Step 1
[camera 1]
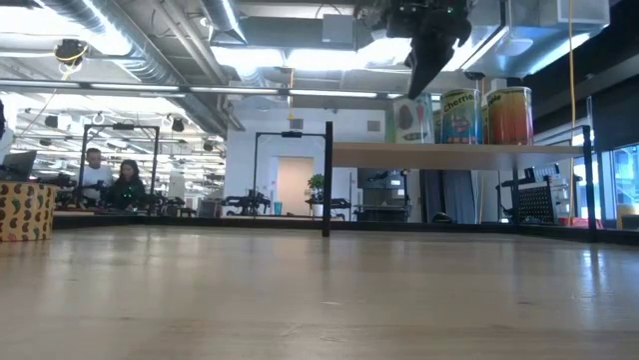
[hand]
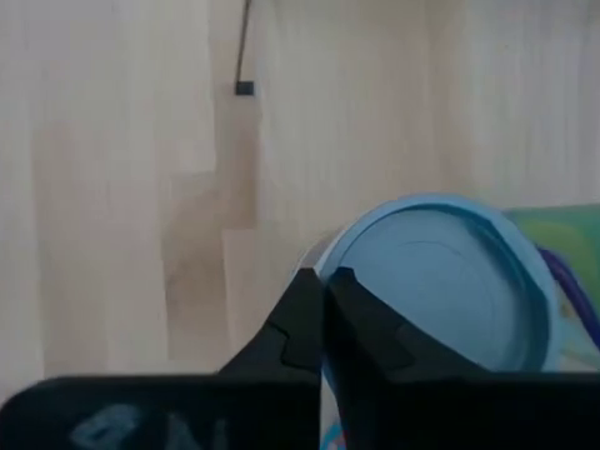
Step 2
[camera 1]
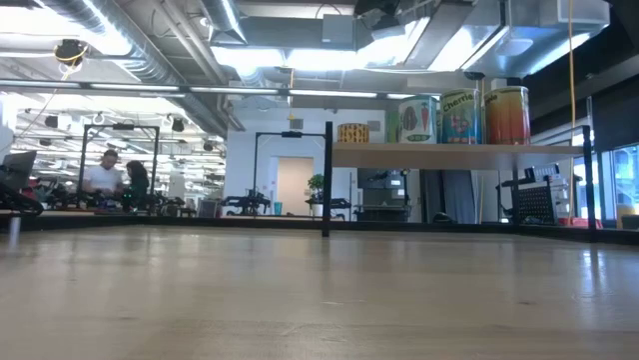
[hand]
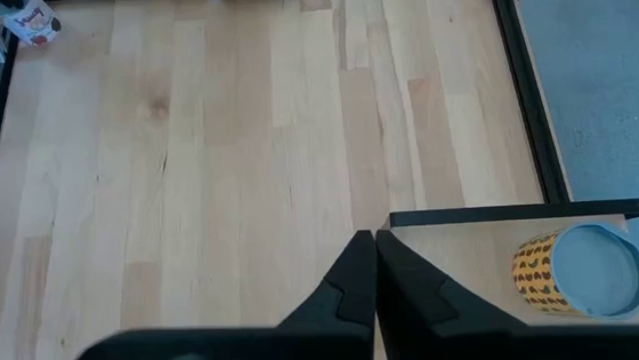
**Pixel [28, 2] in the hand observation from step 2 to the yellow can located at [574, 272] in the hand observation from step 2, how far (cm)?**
70.1 centimeters

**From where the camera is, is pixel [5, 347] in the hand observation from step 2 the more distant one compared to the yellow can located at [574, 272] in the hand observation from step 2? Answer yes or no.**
Yes

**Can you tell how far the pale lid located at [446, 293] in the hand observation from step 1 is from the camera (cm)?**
11.7 centimeters

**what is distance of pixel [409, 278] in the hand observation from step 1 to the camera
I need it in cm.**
11.5 centimeters

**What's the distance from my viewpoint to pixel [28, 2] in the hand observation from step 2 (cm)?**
51.8 centimeters

